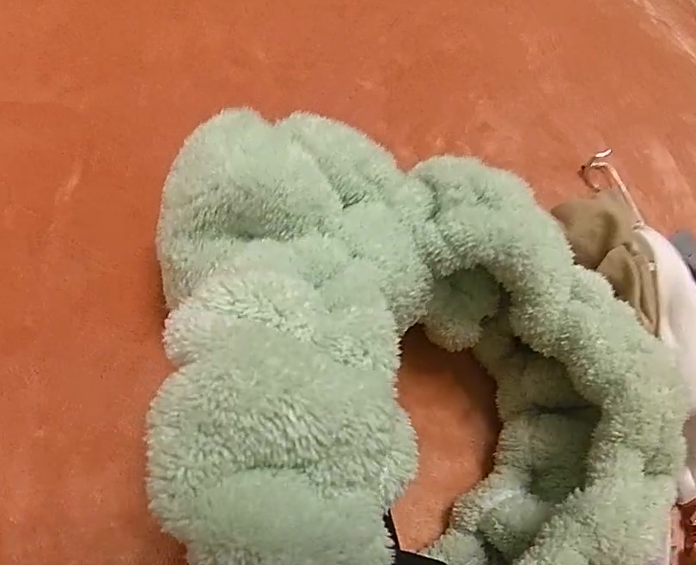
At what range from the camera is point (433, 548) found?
0.479 ft

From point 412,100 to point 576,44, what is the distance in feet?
0.696

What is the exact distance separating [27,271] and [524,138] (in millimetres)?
241

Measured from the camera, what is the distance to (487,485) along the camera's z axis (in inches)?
6.15

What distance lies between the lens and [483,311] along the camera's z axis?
16.0 cm

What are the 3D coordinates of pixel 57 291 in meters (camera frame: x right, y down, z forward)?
(-0.087, 0.000, 0.143)

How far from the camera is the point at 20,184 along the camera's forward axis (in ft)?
0.495

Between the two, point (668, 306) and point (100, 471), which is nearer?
point (100, 471)

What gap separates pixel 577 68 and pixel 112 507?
1.259ft

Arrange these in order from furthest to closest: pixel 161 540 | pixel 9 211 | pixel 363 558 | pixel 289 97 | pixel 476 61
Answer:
pixel 476 61 → pixel 289 97 → pixel 9 211 → pixel 161 540 → pixel 363 558

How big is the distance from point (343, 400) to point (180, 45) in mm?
181

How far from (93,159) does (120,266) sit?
0.044m

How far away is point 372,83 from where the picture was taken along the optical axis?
0.772 ft

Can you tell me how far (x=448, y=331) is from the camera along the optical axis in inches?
6.39

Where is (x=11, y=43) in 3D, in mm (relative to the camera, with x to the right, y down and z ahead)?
(-135, -107, 172)

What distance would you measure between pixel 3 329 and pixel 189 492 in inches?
3.70

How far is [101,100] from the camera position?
0.177 m

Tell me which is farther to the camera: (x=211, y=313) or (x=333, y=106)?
(x=333, y=106)

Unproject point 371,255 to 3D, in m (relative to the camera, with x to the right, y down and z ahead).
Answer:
(0.006, -0.007, 0.130)

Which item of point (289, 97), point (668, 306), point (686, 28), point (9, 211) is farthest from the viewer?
point (686, 28)

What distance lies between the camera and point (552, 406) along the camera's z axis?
0.525 feet

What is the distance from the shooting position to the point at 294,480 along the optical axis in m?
0.082

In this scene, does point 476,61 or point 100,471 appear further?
point 476,61
